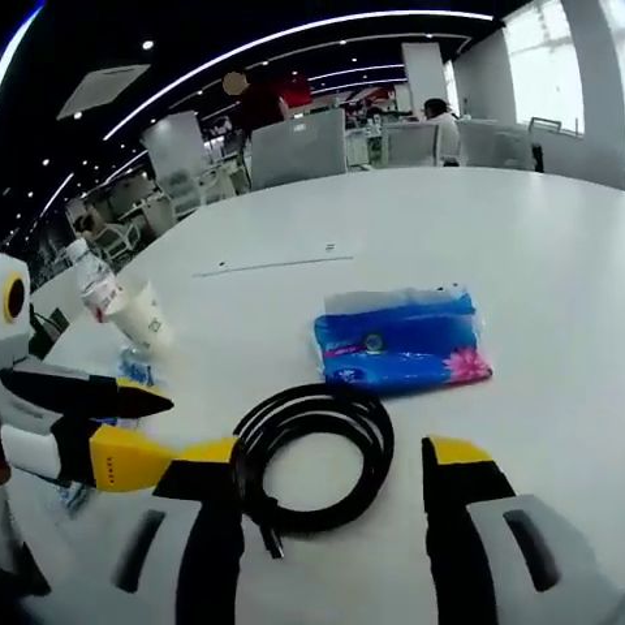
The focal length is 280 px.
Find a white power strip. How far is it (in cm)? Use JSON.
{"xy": [277, 262], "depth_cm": 42.5}
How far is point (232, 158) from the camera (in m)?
3.490
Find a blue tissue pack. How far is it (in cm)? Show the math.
Location: (404, 345)
Edge pixels: (397, 291), (406, 392)
Apparent size = sqrt((406 - 397)^2 + (392 - 291)^2) = 101 px
Actual size ≈ 8.0 cm
Distance = focal length * actual size / apparent size = 280 * 8.0 / 101 = 22.2 cm
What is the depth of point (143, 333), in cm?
28.5
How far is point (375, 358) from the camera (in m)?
0.220
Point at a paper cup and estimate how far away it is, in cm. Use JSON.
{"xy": [150, 317], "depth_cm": 28.7}
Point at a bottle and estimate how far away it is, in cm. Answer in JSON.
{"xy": [97, 285], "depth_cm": 26.2}
